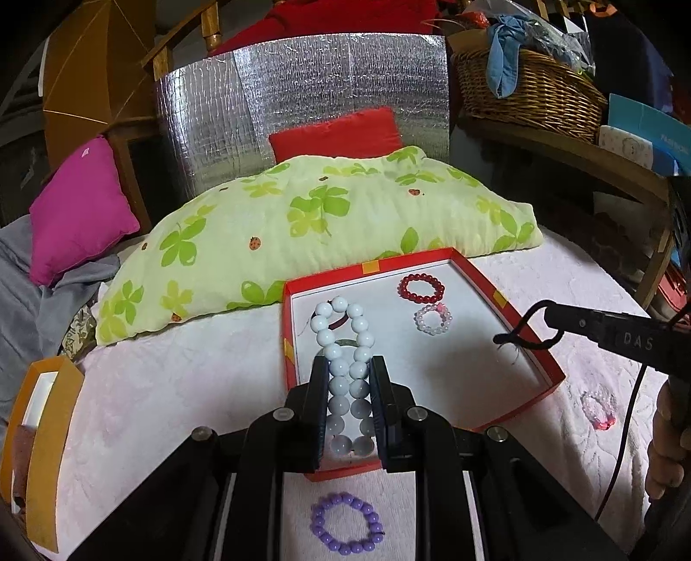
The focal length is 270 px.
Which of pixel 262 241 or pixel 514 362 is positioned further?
pixel 262 241

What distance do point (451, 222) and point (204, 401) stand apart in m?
0.426

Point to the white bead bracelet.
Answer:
(346, 345)

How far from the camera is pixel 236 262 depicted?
1.160ft

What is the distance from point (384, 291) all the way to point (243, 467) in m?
0.329

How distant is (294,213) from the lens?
1.229 ft

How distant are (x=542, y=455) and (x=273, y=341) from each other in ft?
1.101

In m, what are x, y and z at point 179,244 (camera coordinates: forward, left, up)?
(0.361, 0.267, 0.084)

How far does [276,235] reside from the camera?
1.187 feet

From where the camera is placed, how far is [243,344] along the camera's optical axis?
0.329 m

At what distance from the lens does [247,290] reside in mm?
358

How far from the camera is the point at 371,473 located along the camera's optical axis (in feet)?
0.624

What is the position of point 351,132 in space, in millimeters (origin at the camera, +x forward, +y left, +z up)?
(724, -20, 517)

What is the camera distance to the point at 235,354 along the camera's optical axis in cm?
31.6

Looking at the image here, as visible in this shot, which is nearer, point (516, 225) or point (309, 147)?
point (516, 225)

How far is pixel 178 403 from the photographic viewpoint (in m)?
0.258

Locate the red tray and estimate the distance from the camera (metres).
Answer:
(461, 367), 0.259 metres

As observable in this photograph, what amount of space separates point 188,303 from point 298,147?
0.624 m

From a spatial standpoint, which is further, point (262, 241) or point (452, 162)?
point (452, 162)
